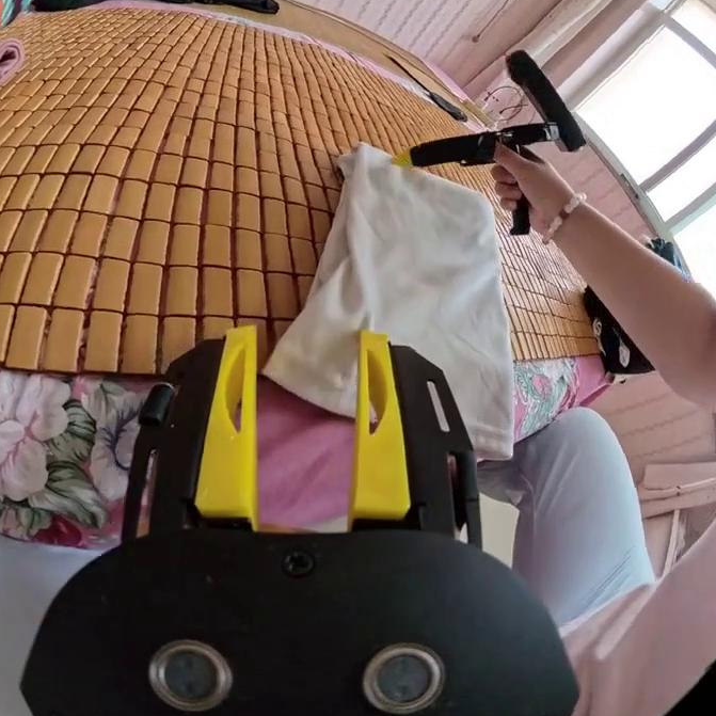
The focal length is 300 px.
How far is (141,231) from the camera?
0.500 feet

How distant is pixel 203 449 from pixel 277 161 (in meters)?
0.281

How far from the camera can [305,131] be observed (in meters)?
0.296

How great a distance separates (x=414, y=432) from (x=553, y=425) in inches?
17.23

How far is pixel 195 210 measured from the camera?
7.04 inches

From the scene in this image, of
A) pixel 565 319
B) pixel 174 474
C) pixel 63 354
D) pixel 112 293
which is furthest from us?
pixel 565 319

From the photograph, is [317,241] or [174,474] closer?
[174,474]

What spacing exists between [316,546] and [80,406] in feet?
0.474

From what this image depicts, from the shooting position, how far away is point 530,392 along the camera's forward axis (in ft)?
1.136

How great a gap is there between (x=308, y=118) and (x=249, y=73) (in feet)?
0.427

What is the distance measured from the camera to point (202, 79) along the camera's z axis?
0.761 ft

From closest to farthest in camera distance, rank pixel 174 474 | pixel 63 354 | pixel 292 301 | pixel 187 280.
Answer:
pixel 174 474, pixel 63 354, pixel 187 280, pixel 292 301

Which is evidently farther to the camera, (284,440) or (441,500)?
(284,440)

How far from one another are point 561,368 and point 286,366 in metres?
0.453

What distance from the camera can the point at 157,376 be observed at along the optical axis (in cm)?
13.9

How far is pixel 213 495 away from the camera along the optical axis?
61mm

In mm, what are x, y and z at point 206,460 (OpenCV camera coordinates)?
(-37, 27, 67)

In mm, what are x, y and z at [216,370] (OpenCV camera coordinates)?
(-45, 5, 90)

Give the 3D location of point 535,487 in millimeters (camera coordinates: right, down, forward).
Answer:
(245, 178, 361)

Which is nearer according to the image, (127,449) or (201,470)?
(201,470)

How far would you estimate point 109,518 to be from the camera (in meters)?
0.106

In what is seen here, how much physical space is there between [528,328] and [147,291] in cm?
43.9

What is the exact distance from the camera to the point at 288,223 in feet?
0.734
